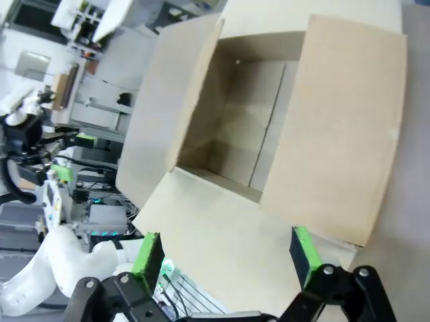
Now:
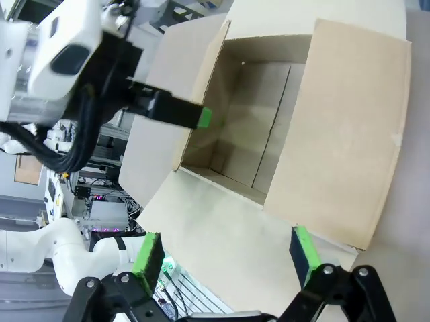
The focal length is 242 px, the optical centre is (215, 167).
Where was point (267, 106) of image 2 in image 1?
[262, 105]
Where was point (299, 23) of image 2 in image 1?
[292, 20]
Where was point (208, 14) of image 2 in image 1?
[203, 14]
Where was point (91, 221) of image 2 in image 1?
[89, 225]
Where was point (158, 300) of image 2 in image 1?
[158, 302]
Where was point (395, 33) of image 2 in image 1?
[390, 27]
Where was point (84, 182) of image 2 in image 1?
[82, 186]
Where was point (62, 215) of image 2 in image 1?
[60, 220]
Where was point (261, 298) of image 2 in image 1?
[260, 298]
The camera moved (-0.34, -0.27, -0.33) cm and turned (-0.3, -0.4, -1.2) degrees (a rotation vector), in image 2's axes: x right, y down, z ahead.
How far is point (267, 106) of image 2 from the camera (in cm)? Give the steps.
Same point in image 1: (262, 105)
Lens distortion: small
With the camera's turn undone = (262, 105) rotated by (0.3, 0.4, 1.2) degrees = (265, 105)
Parallax in x = 265 - 267 = -2 px, too small to triangulate
Depth ≈ 43.6 cm
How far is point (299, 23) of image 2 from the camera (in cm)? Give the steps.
Same point in image 1: (292, 20)
Lens distortion: too large to triangulate
Depth ≈ 30.1 cm
